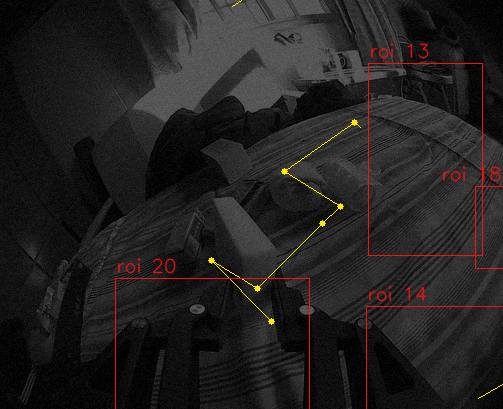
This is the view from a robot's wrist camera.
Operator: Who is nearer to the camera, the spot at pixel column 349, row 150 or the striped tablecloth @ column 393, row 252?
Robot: striped tablecloth @ column 393, row 252
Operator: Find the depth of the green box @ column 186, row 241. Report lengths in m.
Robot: 0.202
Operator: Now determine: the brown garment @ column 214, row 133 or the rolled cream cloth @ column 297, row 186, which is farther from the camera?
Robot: brown garment
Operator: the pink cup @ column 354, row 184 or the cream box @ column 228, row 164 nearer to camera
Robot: pink cup
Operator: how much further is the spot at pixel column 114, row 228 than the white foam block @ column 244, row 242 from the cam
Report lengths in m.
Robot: 0.314
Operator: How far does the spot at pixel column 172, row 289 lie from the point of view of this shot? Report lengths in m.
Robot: 0.192
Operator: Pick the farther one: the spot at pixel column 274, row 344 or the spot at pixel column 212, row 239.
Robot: spot at pixel column 212, row 239
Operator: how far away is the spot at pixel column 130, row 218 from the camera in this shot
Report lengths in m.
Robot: 0.404
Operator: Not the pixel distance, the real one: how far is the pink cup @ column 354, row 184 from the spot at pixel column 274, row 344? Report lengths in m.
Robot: 0.144
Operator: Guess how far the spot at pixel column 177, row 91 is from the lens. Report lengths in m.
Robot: 0.712
